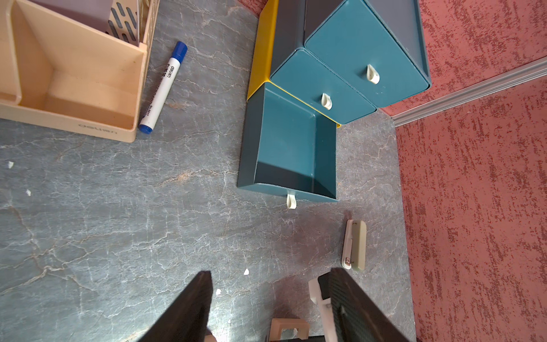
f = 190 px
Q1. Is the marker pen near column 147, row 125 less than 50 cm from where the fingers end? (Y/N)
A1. Y

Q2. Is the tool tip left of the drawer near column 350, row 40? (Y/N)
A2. Y

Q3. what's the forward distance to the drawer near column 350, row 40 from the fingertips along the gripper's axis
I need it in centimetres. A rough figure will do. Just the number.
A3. 20

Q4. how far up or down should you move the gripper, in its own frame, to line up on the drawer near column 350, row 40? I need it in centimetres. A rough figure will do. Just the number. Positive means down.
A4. -11

